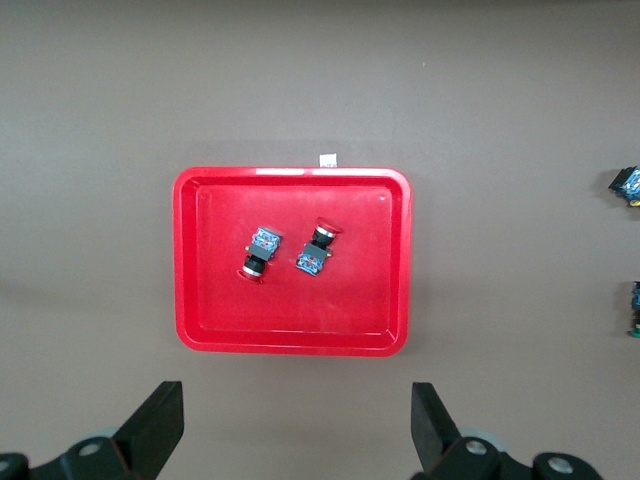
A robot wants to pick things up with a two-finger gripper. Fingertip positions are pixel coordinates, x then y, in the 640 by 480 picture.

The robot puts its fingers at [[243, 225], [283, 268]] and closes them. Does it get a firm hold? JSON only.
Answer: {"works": true}

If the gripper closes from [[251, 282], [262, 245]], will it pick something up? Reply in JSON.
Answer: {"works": false, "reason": "finger_hits_object"}

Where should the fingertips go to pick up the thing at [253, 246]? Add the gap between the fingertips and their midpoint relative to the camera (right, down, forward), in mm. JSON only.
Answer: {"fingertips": [[241, 246], [277, 264]], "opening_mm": 59, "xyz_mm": [-93, 16, 566]}

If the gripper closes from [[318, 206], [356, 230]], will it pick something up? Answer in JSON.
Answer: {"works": false, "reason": "slips"}

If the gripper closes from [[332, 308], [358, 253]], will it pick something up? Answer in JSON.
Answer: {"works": false, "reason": "misses"}

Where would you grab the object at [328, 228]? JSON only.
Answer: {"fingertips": [[301, 237], [337, 255]]}

